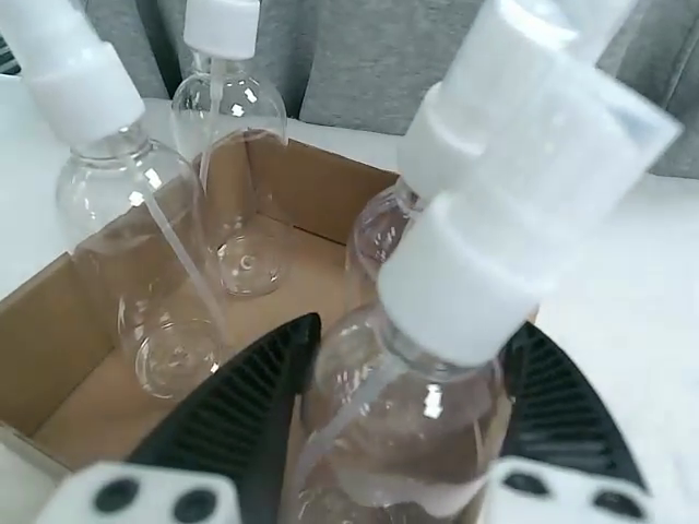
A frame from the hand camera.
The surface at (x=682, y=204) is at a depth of 31.1cm.
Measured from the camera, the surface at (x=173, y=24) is 33.0cm away.
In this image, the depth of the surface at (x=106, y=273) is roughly 14.3cm.
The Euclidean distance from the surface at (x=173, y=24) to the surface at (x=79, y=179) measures 25.2cm.
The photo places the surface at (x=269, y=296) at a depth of 23.4cm.
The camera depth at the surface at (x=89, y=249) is 13.5cm.
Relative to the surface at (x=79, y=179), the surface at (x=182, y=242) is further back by 2.4cm.
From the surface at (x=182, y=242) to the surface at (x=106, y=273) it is 2.3cm.
